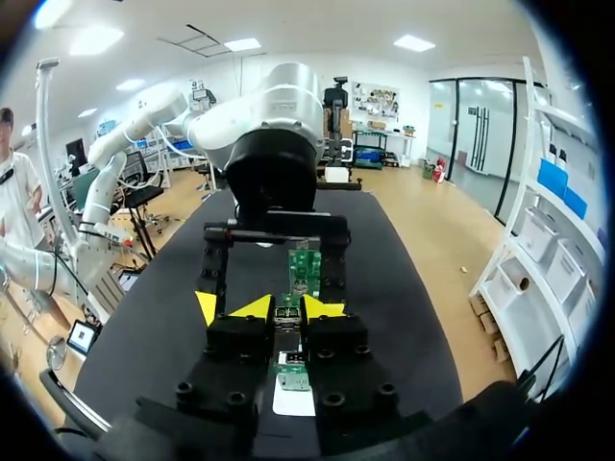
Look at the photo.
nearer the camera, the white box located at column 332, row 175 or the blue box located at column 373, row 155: The white box.
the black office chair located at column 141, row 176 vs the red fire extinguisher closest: The black office chair.
